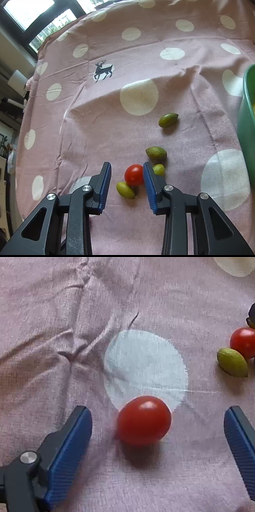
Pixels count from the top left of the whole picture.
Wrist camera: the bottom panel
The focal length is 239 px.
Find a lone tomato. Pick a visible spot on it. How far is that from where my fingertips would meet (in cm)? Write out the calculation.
Where the fingertips would meet: at (161, 411), depth ≈ 13.1 cm
Lone tomato: at (144, 420), depth ≈ 12.4 cm
Ahead = object depth − fingertip depth = 12.4 − 13.1 = -0.7 cm
Right of the fingertips ≈ -0.9 cm
Down from the fingertips ≈ 0.4 cm
Distance = √(ahead² + right² + down²) = √((-0.7)² + (-0.9)² + 0.4²) = 1.2 cm
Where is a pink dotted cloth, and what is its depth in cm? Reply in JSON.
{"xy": [5, 289], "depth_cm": 16.0}
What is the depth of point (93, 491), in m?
0.102
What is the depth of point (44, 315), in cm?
13.2
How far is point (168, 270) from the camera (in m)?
0.221
